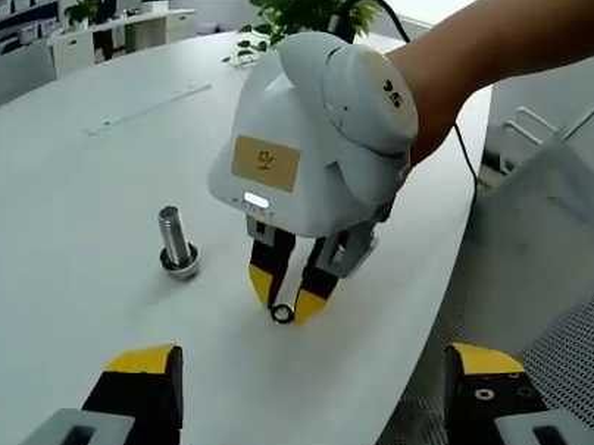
The threaded steel bolt at (174, 241) appears at a camera distance of 23.2 cm.
Pixel (416, 339) appears at a camera distance of 23.2 cm.
Pixel (199, 175) appears at a camera distance of 37.1 cm.
Pixel (265, 91) appears at a camera distance of 10.1 cm.
